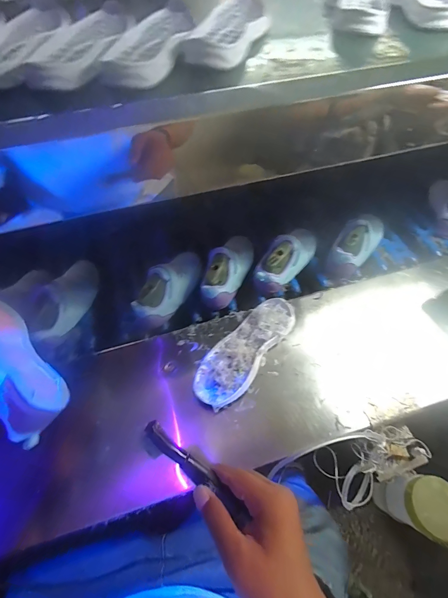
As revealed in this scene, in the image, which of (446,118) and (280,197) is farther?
(280,197)

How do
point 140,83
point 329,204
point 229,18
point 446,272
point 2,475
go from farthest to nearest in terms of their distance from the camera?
point 329,204 → point 446,272 → point 2,475 → point 229,18 → point 140,83

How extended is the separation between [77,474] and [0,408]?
27.6 cm

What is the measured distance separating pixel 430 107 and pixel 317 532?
2.718 ft

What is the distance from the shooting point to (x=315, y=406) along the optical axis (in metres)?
0.456

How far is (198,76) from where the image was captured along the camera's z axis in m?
0.352

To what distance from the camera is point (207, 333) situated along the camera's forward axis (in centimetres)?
52.8

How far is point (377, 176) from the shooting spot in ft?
2.633

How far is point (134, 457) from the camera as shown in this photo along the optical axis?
584 millimetres

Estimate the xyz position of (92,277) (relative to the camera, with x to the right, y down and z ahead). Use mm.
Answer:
(-268, -43, 605)

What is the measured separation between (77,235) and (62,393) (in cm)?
45.8

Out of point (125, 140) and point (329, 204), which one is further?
point (329, 204)

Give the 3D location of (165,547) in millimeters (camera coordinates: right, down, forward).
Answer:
(-93, 396, 473)

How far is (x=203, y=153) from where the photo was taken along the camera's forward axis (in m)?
0.693

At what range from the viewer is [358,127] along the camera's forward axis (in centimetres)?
72.2

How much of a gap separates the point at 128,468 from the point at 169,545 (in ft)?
0.501

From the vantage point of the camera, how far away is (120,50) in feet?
1.100

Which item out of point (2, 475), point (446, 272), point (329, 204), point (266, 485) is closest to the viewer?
point (266, 485)

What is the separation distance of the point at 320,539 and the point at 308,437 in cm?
16.8

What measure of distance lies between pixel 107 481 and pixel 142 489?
0.240ft

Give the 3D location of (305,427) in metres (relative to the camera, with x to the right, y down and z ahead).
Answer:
(0.122, 0.192, 0.445)

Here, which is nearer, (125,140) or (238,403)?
(238,403)

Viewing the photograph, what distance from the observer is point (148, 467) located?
592 millimetres
